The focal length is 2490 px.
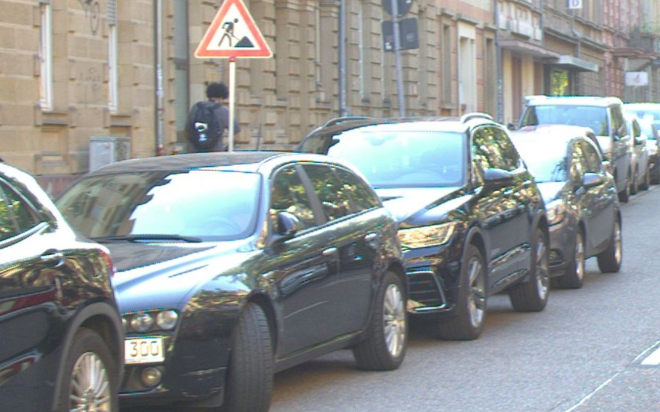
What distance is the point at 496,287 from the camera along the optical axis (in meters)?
18.4

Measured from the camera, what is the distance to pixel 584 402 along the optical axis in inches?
552

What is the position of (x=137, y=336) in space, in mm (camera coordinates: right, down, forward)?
(-874, 589, 11385)

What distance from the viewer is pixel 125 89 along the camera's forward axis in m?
32.6

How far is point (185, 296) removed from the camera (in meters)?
13.0

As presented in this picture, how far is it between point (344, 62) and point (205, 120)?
52.7 ft

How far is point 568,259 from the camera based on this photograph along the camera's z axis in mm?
20997

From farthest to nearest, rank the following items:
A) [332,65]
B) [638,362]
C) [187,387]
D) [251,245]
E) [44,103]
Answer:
[332,65], [44,103], [638,362], [251,245], [187,387]

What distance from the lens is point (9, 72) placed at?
2840cm

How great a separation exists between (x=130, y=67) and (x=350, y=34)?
45.3 ft

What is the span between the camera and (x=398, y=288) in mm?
15703

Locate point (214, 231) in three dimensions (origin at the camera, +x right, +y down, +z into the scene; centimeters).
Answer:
(-75, 17, 1626)

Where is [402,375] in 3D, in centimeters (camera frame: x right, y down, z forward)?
(47, 108, 1604)

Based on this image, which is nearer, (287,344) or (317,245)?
(287,344)

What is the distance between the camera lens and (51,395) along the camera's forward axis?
10599 millimetres

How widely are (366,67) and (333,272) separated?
112 feet

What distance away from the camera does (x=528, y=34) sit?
69.7 metres

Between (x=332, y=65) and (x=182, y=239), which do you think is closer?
(x=182, y=239)

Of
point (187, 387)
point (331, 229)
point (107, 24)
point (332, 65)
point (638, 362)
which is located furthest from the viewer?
point (332, 65)

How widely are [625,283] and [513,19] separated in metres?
44.9

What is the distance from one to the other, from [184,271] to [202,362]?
599 millimetres

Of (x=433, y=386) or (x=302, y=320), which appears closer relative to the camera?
(x=302, y=320)

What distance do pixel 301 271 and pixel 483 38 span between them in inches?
1984
